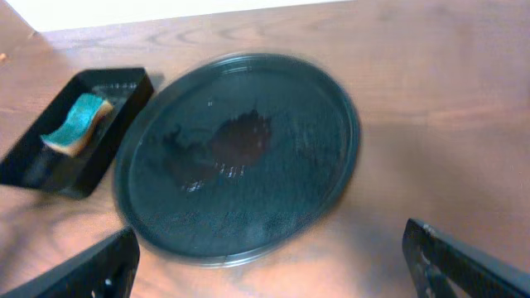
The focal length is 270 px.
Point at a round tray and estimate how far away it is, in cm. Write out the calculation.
Position in the image: (238, 152)
Edge pixels: (130, 223), (343, 90)
Apparent size = sqrt((343 - 130)**2 + (223 - 90)**2) = 251 px
True size ~ 34.2 cm
Depth = focal length * true size / apparent size = 270 * 34.2 / 251 = 36.8 cm
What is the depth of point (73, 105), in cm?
54.2
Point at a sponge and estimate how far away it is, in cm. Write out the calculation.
Position in the image: (67, 141)
Edge pixels: (54, 150), (103, 99)
Apparent size = sqrt((103 - 54)**2 + (150 - 99)**2) = 71 px
True size ~ 11.9 cm
Depth = focal length * true size / apparent size = 270 * 11.9 / 71 = 45.3 cm
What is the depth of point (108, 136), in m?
0.427
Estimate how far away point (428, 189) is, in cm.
29.9
